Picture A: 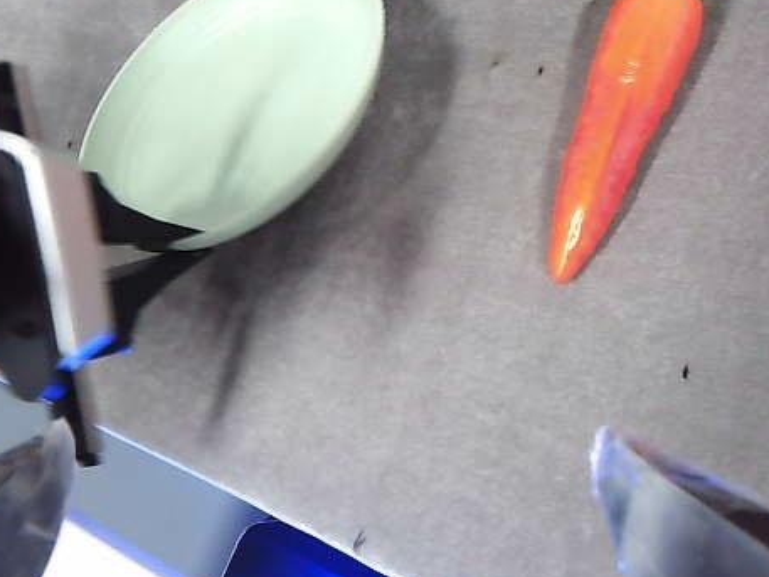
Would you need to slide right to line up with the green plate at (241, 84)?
No.
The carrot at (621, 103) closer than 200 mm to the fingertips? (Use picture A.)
No.
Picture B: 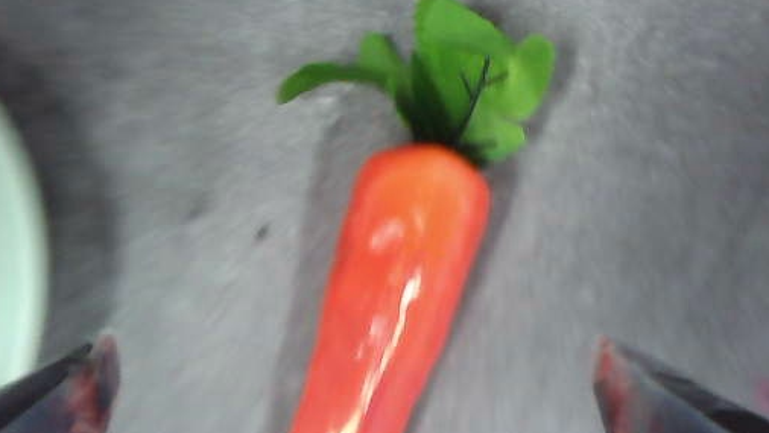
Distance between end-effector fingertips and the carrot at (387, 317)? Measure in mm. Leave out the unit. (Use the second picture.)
50
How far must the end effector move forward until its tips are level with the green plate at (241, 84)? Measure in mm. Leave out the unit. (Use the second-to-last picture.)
345
